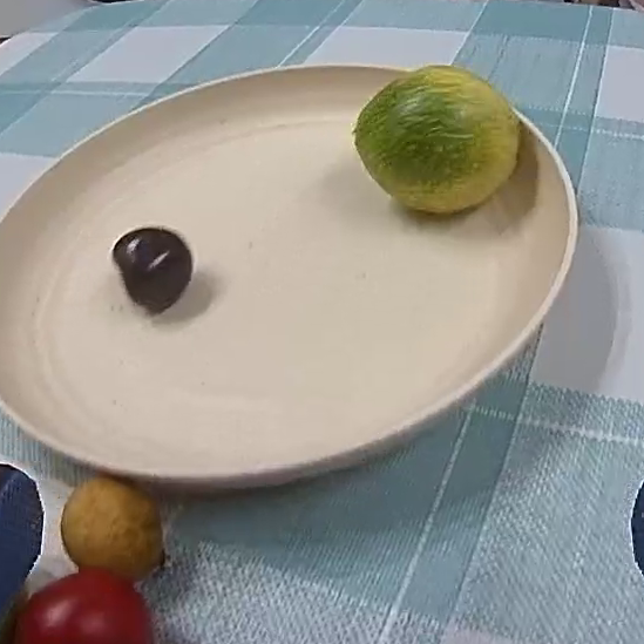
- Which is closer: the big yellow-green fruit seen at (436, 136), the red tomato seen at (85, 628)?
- The red tomato.
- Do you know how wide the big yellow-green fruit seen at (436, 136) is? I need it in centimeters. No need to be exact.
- About 5 cm.
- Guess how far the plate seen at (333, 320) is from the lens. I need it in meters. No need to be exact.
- About 0.21 m.
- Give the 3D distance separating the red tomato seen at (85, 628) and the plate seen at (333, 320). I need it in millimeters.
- About 117 mm.
